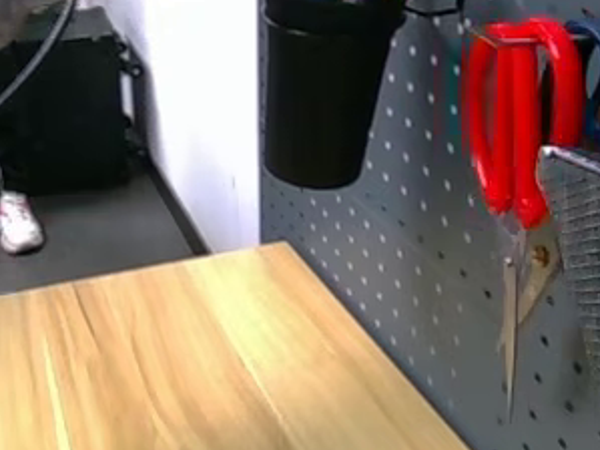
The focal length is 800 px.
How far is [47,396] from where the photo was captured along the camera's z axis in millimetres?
549

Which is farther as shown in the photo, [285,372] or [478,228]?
[285,372]

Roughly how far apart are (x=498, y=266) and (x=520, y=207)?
13.1cm

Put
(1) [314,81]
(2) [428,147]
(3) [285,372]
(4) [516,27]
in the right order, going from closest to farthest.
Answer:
(4) [516,27] < (1) [314,81] < (2) [428,147] < (3) [285,372]

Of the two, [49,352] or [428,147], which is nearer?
[428,147]

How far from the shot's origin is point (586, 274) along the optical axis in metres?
0.10

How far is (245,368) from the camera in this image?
0.58 meters

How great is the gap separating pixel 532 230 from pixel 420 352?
0.780 feet

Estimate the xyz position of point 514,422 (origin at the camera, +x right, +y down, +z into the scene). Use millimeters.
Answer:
(119, 110, 479)

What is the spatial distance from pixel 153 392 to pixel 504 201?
315 millimetres

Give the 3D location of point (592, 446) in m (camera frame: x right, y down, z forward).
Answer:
(0.141, 0.106, 0.419)

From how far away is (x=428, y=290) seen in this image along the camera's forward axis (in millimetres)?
543

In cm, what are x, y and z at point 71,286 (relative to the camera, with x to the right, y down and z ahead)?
(-19.7, 5.3, 67.7)

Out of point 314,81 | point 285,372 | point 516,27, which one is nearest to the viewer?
point 516,27

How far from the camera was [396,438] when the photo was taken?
52.4cm

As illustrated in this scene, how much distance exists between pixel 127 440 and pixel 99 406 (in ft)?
0.13

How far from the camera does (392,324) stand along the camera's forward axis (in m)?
0.60

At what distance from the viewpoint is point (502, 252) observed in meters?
0.45

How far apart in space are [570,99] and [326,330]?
1.206ft

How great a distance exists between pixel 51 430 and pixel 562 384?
31.3 cm

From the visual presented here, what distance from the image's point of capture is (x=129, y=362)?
1.922ft

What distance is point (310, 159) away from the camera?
448 mm

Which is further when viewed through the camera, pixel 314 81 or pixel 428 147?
pixel 428 147
